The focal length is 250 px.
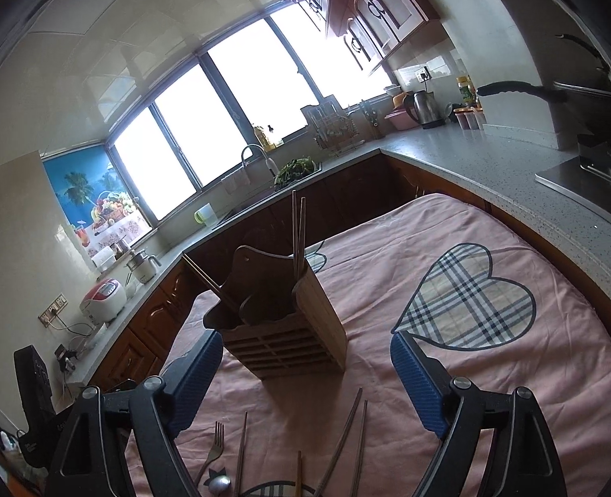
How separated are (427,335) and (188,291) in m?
1.526

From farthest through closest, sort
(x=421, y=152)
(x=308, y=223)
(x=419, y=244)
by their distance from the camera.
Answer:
(x=308, y=223) > (x=421, y=152) > (x=419, y=244)

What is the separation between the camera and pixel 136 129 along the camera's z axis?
6.036 ft

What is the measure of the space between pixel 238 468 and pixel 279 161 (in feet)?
6.020

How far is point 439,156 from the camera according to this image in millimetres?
651

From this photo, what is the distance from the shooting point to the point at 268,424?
10.12 inches

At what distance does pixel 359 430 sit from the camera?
205mm

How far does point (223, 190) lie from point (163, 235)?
0.852 m

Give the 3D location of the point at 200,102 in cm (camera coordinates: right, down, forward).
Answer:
(-92.7, -131.2, 177.7)

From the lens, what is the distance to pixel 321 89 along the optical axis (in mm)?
1710

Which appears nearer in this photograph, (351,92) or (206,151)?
(351,92)

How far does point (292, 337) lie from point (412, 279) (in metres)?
0.217

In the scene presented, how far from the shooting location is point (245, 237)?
1500mm

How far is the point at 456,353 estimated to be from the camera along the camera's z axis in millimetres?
219

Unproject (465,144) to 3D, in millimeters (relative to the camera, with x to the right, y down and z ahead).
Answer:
(534, -360, 647)

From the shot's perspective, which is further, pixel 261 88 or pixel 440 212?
pixel 261 88

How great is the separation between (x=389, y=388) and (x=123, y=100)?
8.709 feet

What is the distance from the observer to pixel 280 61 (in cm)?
161.8

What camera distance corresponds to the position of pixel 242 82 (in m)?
1.709

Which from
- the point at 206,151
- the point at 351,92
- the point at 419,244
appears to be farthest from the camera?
the point at 206,151

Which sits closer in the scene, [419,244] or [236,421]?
[236,421]

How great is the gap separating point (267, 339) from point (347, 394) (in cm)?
11.8

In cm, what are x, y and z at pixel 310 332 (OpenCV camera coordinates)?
(0.5, 9.1, 25.7)
